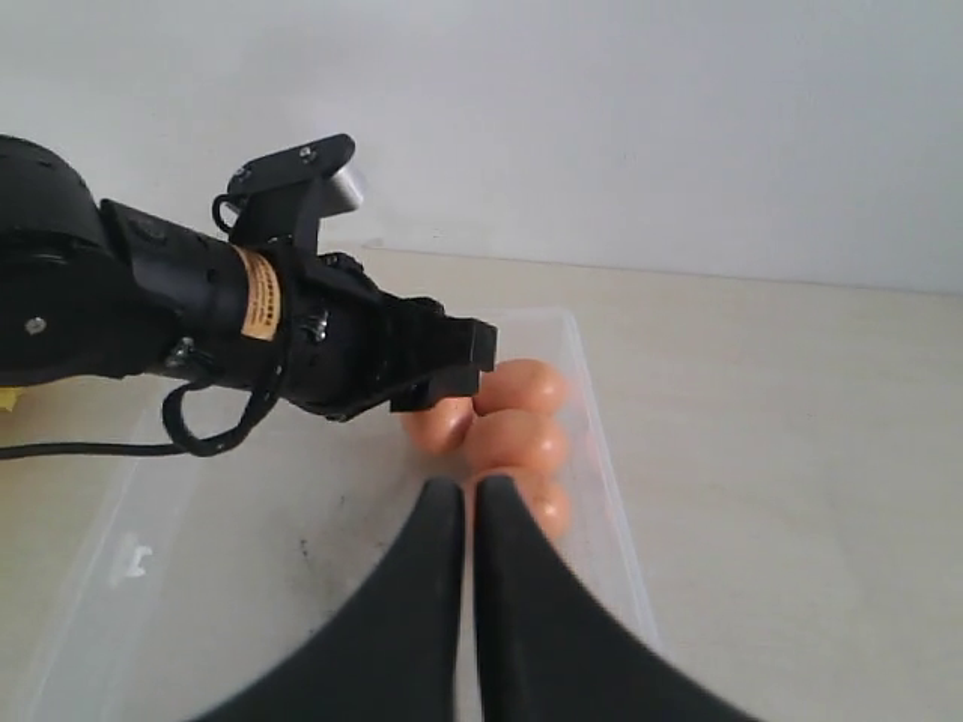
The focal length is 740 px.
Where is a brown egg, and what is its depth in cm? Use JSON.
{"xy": [530, 384], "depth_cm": 44.9}
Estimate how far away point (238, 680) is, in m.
0.350
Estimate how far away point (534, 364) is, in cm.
45.8
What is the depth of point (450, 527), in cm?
9.8
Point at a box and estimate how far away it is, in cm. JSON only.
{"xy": [215, 563], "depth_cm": 40.0}
